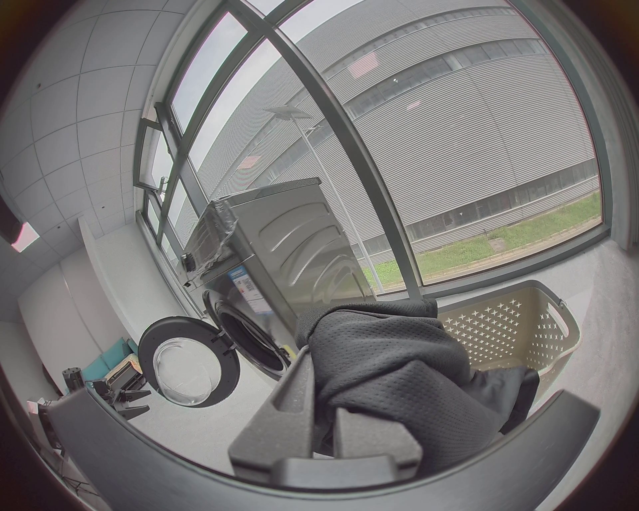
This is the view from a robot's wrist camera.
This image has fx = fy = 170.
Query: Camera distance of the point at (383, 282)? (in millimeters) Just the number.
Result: 1068
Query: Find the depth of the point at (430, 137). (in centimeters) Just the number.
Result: 62.8
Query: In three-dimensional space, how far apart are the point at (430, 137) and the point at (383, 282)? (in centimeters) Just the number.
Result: 85.8
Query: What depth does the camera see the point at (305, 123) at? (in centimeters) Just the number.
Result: 82.6
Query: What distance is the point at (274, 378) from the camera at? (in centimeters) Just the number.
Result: 60.9
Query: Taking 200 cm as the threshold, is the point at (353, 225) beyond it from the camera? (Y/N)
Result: N.
